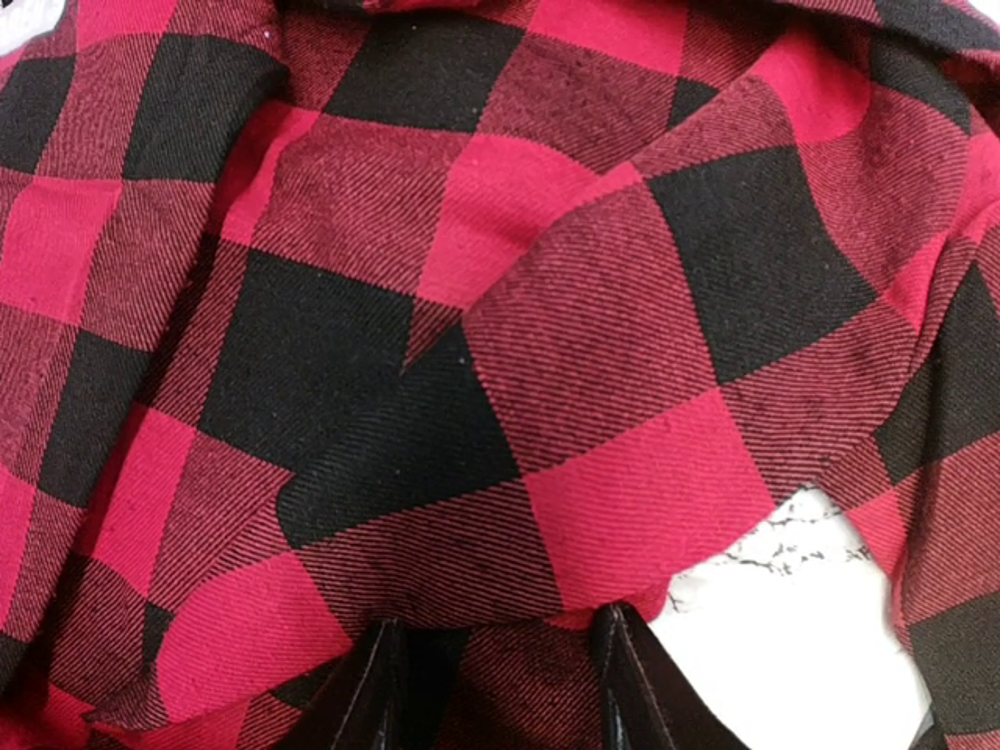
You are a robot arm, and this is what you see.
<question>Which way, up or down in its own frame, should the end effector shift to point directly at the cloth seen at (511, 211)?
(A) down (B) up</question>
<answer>B</answer>
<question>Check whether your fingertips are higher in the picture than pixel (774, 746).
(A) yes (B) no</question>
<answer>A</answer>
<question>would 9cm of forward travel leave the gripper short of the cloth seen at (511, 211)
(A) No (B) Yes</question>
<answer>A</answer>
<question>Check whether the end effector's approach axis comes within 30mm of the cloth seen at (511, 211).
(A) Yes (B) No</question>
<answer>B</answer>
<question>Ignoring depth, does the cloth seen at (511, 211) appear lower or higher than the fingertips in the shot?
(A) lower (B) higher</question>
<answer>B</answer>
